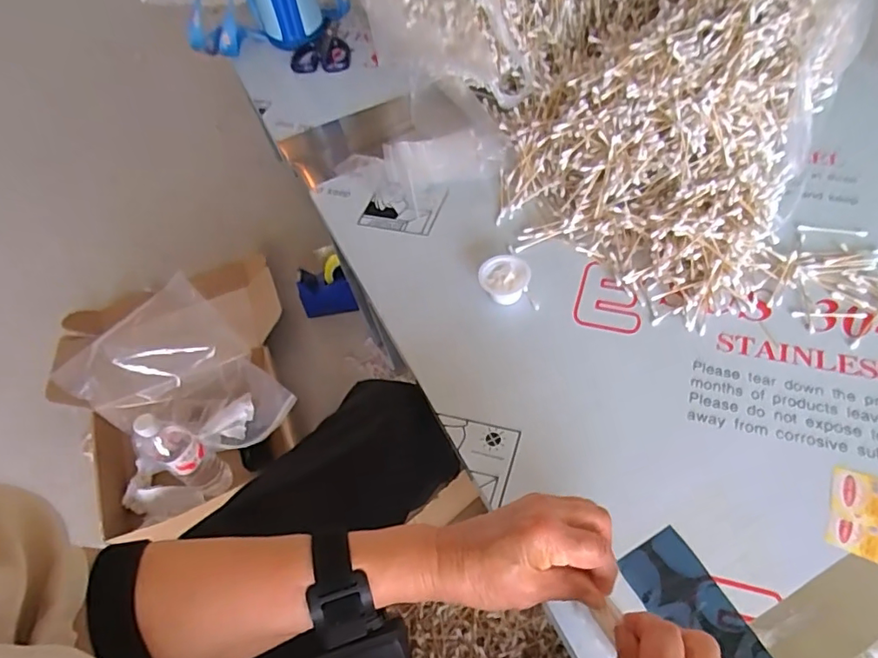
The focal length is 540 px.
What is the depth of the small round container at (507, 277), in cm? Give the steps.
Opposite edges: (477, 276), (530, 276)
Actual size ~ 5.8 cm
Size in the image = 530 - 477 = 53 px
Depth = focal length * actual size / size in the image = 540 * 5.8 / 53 = 59.1 cm
